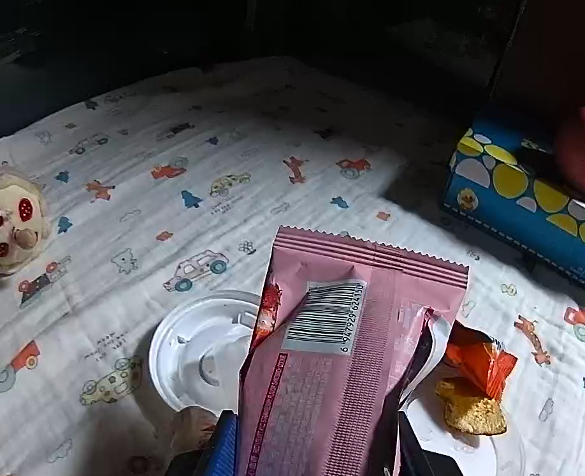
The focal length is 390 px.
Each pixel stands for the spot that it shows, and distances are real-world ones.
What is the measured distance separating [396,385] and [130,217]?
0.31 meters

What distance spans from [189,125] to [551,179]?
42.3cm

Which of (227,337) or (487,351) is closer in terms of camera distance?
(487,351)

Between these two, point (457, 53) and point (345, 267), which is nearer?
point (345, 267)

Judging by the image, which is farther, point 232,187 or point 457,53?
point 457,53

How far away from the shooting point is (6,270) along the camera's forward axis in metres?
0.28

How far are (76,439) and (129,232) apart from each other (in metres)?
0.19

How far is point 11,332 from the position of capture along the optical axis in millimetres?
244

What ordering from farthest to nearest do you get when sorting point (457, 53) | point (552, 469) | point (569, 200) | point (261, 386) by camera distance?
point (457, 53) → point (569, 200) → point (552, 469) → point (261, 386)

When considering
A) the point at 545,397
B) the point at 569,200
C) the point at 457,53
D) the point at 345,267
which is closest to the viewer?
the point at 345,267

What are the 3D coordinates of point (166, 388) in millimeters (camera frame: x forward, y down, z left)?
(218, 89, 79)

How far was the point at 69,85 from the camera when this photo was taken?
0.47 m

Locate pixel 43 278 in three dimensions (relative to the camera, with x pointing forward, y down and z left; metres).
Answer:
(0.287, 0.023, 0.213)

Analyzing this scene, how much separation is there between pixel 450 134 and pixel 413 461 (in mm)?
552

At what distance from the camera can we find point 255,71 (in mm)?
632

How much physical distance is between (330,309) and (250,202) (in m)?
0.26

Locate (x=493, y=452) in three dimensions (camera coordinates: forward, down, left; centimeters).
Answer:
(20.5, 13.5, -13.4)

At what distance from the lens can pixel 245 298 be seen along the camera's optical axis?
267 millimetres

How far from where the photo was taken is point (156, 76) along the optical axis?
22.45 inches

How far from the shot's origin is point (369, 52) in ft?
2.15

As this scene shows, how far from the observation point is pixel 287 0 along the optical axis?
0.68m

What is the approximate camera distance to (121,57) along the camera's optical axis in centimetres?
51.3

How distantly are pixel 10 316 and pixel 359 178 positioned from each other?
1.191 feet
